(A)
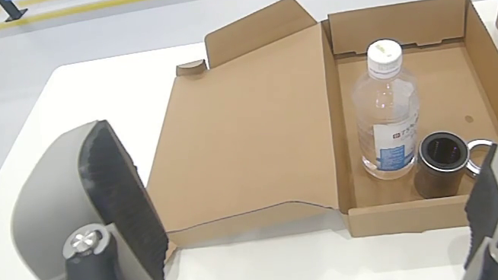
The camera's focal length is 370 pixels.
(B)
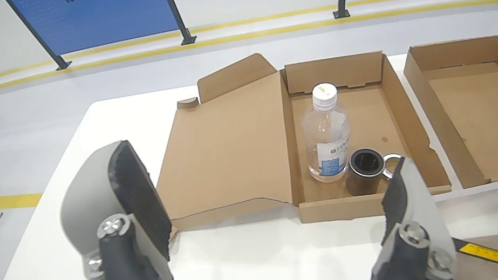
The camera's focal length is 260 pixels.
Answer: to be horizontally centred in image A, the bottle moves left.
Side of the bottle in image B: right.
